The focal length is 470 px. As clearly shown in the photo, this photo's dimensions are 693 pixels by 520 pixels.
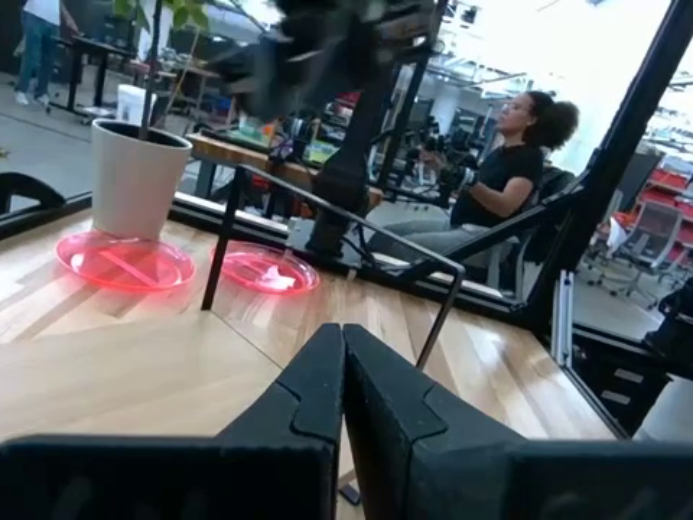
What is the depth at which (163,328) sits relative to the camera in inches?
14.42

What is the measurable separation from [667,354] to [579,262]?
0.754ft

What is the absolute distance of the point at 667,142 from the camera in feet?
15.750

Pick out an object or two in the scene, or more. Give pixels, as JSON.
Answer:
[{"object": "person", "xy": [503, 159]}]

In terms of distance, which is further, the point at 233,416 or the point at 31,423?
the point at 233,416

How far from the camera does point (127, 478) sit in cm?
3.3

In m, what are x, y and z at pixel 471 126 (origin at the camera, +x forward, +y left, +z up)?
(4.419, -1.134, 1.227)

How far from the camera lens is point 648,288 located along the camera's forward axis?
4981 mm

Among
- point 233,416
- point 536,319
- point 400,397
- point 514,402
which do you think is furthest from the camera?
point 536,319

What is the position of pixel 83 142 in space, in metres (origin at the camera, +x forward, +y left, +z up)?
(4.380, 2.601, 1.164)

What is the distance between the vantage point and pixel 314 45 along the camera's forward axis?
1.100 ft

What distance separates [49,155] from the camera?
3.689 metres

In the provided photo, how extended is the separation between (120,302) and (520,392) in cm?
47.9

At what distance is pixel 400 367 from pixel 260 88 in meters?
0.313

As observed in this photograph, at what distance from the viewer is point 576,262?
0.778m

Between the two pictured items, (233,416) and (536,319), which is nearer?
(233,416)

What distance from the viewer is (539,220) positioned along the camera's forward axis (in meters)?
0.764

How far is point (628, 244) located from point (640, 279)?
1.207ft
